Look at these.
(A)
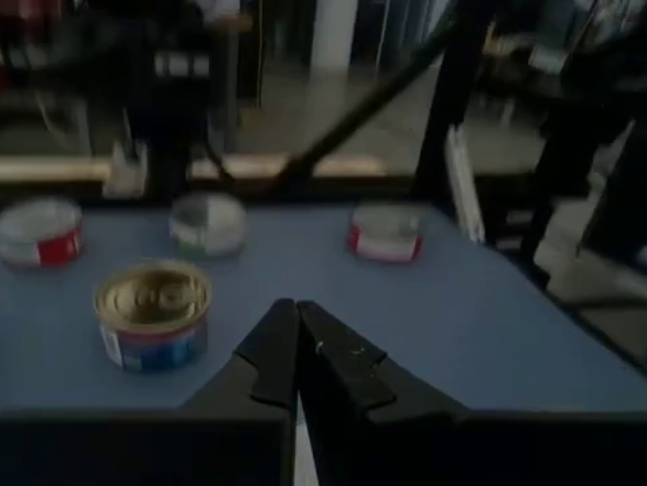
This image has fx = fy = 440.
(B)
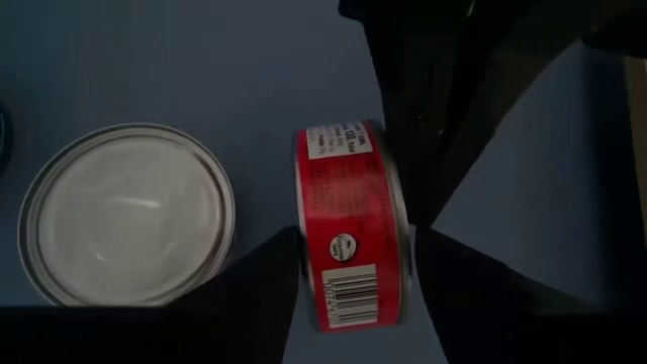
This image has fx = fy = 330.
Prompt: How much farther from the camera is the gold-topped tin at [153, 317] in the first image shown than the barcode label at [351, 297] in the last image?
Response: 205mm

